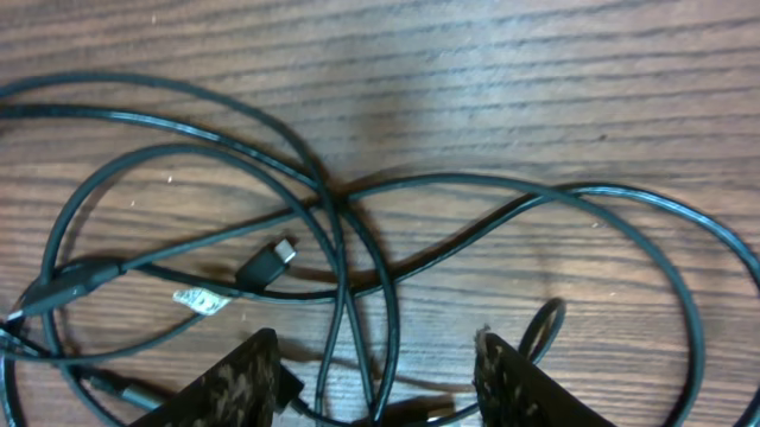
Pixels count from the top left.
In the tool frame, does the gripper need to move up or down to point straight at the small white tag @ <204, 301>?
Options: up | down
down
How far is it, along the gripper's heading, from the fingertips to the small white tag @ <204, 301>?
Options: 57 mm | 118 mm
57 mm
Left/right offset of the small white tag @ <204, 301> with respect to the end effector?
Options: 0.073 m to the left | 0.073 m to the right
0.073 m to the left
